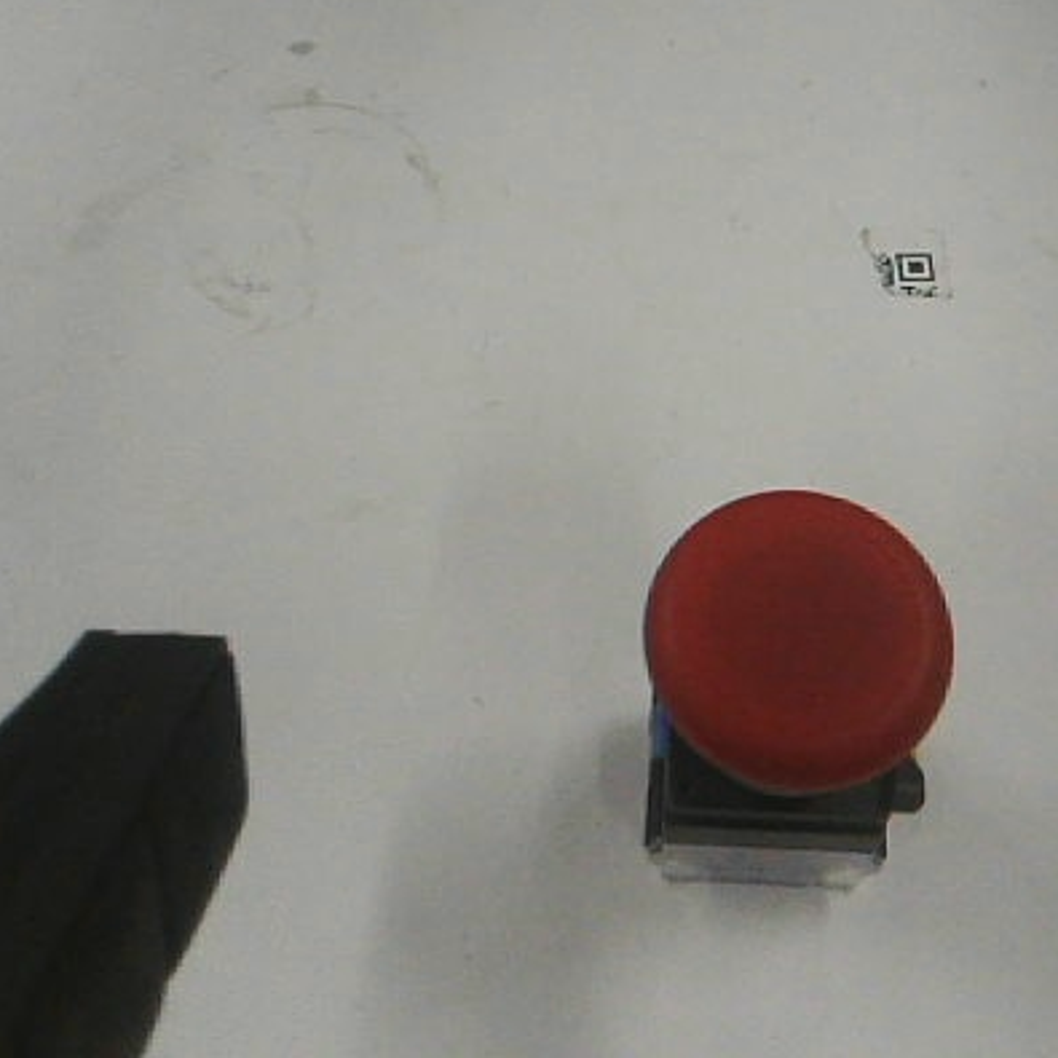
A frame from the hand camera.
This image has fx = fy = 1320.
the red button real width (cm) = 4
